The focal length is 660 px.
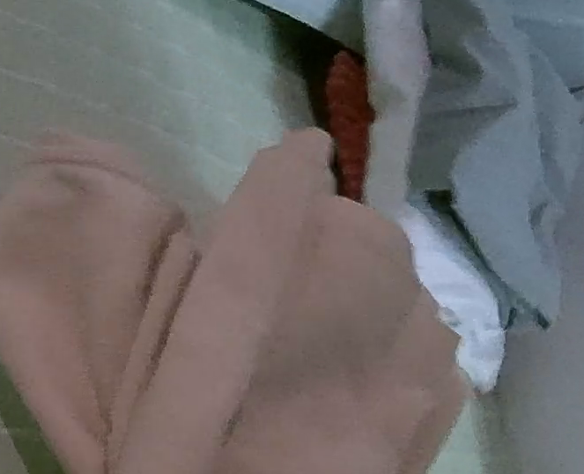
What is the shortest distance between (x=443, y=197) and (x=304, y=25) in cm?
30.3

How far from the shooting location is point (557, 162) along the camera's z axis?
1.901 feet

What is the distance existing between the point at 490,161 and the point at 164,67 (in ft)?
0.742

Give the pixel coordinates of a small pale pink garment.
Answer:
(230, 331)

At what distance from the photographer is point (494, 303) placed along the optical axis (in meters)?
0.518

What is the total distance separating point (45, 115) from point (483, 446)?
47.6cm

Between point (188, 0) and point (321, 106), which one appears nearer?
point (188, 0)

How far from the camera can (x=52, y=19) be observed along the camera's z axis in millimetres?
354

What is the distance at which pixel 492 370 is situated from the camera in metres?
0.601

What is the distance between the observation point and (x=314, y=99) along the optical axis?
60.1cm

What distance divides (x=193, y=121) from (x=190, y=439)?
0.318 metres

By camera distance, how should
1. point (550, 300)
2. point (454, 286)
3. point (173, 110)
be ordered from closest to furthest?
point (173, 110) → point (454, 286) → point (550, 300)

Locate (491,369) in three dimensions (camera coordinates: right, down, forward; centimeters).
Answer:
(19.5, 11.8, 60.1)

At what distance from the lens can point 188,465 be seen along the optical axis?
122mm

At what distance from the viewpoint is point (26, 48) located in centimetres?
32.3

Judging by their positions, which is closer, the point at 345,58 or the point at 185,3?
the point at 185,3

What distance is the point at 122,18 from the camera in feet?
1.362

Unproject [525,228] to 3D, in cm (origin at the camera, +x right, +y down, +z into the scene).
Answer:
(18.8, -1.2, 50.6)
